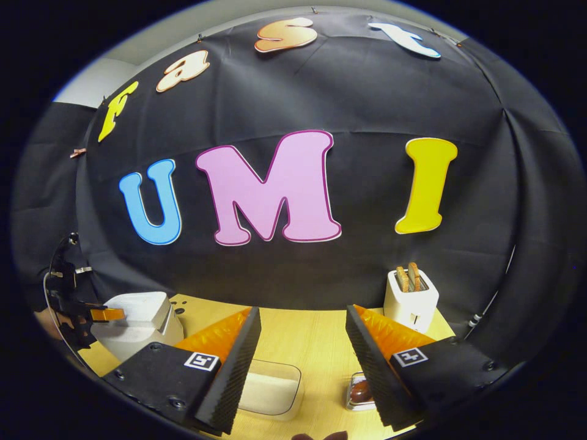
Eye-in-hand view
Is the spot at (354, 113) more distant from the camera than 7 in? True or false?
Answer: true
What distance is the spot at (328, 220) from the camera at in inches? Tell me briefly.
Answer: Depth: 19.0 in.
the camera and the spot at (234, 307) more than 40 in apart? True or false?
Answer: false
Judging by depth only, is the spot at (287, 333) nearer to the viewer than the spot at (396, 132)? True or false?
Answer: false
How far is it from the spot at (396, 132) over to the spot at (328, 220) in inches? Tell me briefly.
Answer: Best guess: 12.2 in.
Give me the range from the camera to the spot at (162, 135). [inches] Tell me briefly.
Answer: 18.5 in from the camera.
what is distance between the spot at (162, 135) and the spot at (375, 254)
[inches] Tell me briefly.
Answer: I get 30.8 in.
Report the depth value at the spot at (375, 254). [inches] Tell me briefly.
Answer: It's roughly 20.3 in from the lens.
